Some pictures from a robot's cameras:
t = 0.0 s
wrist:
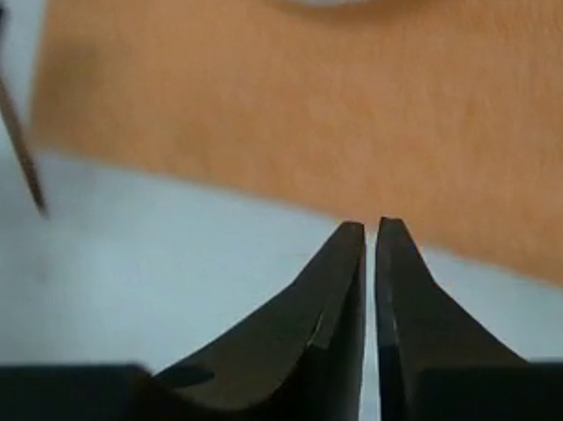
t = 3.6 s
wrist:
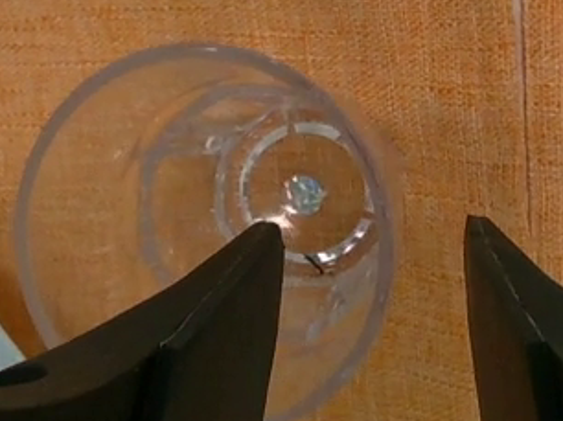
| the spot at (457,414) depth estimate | 23.2 cm. |
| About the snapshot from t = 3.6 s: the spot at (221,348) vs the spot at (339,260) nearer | The spot at (221,348). |
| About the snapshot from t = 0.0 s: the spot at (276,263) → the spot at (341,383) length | 26.7 cm. |
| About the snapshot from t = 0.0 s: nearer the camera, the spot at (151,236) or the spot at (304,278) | The spot at (304,278). |
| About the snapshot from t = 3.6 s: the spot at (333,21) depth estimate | 22.3 cm. |
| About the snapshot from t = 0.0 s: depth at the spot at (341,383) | 8.1 cm. |
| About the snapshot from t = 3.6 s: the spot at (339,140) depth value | 22.9 cm. |
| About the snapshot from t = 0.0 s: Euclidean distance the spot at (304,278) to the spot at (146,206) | 30.0 cm. |
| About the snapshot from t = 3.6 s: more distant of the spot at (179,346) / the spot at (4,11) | The spot at (4,11). |
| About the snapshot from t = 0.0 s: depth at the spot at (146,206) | 39.9 cm. |
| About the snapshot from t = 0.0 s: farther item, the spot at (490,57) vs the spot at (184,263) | The spot at (184,263). |
